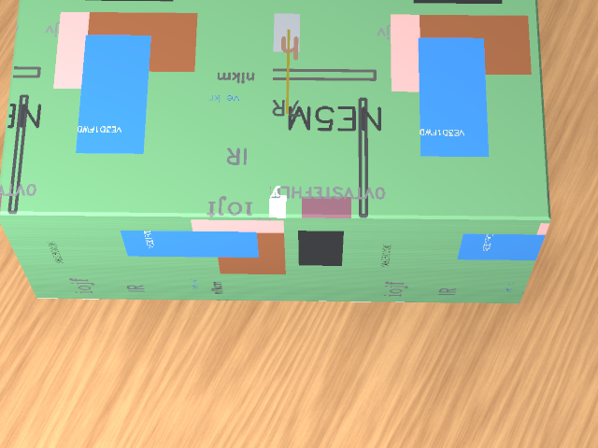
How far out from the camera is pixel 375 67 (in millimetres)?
429

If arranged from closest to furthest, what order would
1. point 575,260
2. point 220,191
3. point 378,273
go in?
1. point 220,191
2. point 378,273
3. point 575,260

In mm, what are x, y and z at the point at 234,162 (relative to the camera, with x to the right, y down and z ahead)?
(-19, -18, 417)

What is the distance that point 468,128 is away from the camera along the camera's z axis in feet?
1.38

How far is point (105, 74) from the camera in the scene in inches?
16.89

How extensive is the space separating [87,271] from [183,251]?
0.117 feet

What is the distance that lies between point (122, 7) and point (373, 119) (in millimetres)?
85

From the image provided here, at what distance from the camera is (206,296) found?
469 millimetres

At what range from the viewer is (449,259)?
438 millimetres

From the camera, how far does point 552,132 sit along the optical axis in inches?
19.58

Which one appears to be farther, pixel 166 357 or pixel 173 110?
pixel 166 357

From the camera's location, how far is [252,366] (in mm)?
464

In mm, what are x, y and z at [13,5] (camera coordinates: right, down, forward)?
(-103, -79, 520)

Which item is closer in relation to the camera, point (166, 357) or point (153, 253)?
point (153, 253)

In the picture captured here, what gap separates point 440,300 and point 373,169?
2.82 inches

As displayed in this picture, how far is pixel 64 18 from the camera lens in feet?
1.43

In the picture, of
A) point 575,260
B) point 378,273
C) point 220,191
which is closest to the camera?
point 220,191

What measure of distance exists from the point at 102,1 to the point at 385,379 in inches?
5.84

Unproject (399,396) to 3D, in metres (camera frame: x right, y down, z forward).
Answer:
(0.032, 0.055, 0.460)

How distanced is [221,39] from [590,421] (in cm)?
16.6

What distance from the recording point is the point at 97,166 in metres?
0.42

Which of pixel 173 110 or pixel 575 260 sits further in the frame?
pixel 575 260

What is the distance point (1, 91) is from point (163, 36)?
96mm
